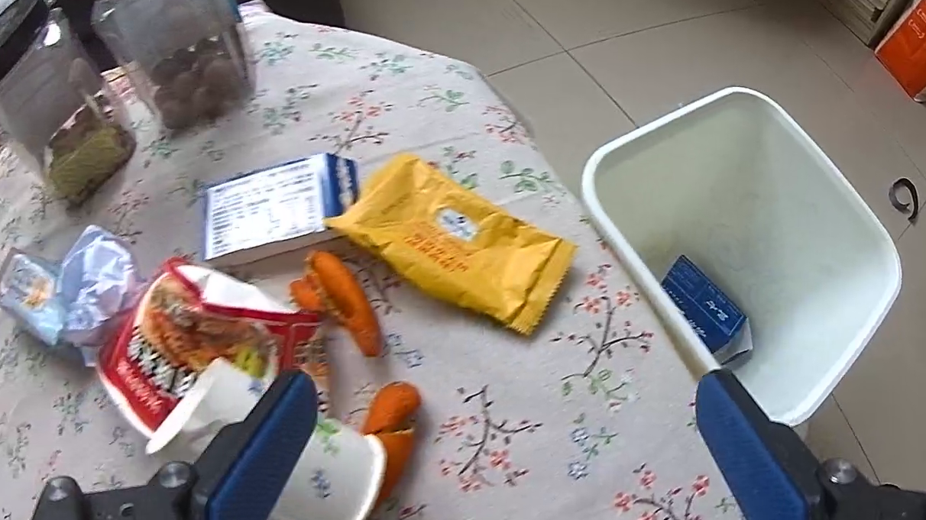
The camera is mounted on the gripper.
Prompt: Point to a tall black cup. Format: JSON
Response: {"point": null}

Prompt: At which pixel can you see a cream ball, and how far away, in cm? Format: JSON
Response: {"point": null, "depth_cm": null}

